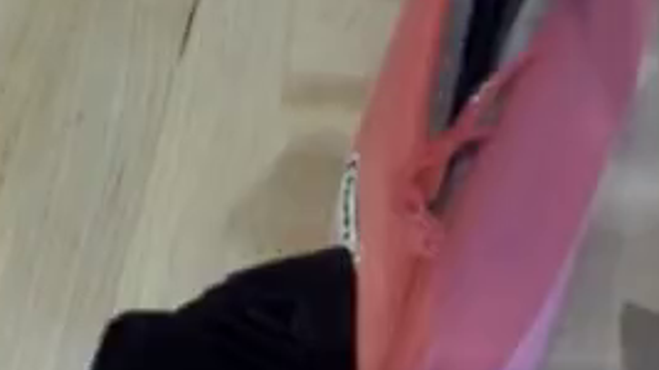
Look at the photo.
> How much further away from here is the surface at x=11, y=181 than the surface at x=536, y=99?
0.095 m
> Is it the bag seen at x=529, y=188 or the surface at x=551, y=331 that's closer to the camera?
The bag seen at x=529, y=188
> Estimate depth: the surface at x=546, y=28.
0.263 m
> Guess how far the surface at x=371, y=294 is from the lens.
0.262 m
